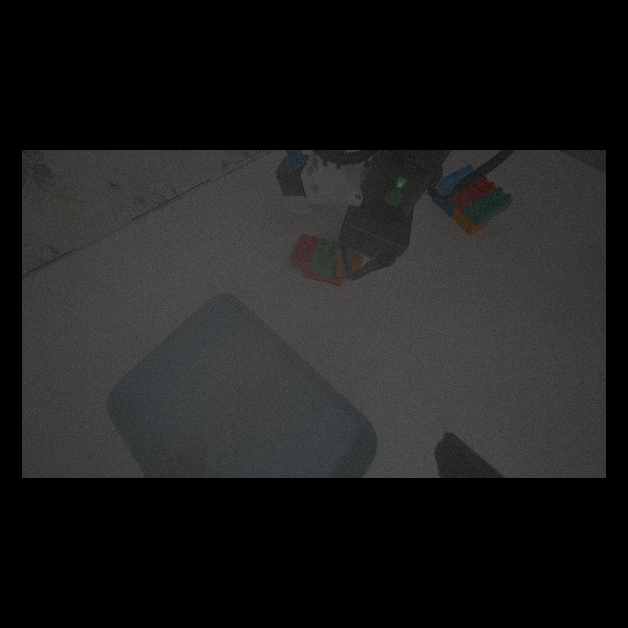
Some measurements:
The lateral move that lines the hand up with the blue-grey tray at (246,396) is 9.8 cm to the left.
